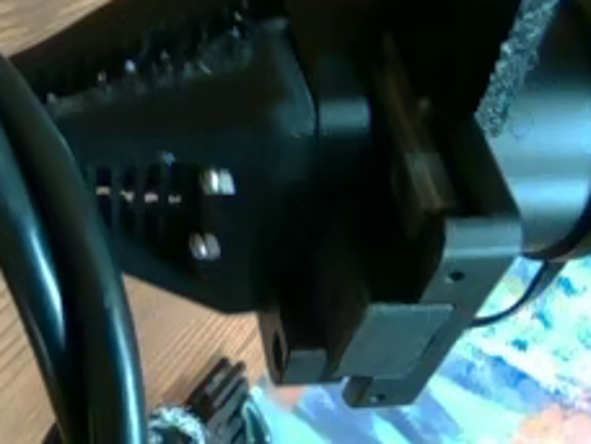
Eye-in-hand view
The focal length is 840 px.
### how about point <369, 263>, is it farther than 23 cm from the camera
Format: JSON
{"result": false}

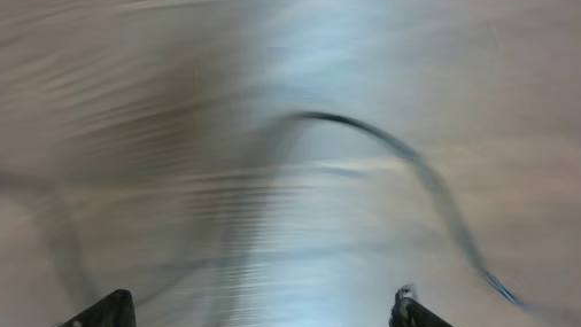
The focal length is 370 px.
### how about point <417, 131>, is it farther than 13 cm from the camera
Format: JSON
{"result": true}

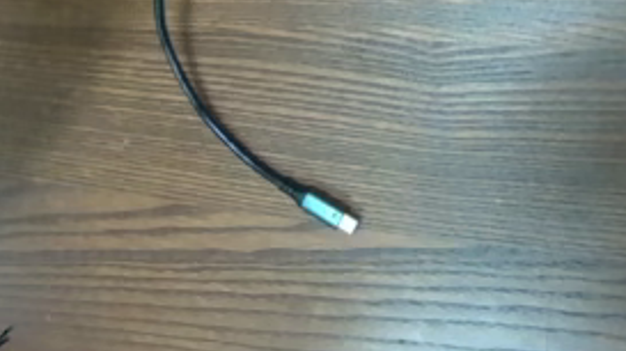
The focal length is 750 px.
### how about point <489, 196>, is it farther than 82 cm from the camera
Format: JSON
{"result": false}

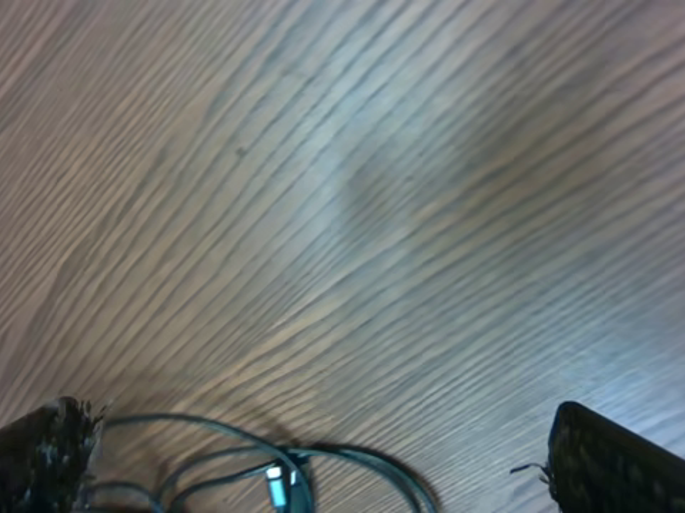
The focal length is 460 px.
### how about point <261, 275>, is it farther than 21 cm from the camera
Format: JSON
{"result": true}

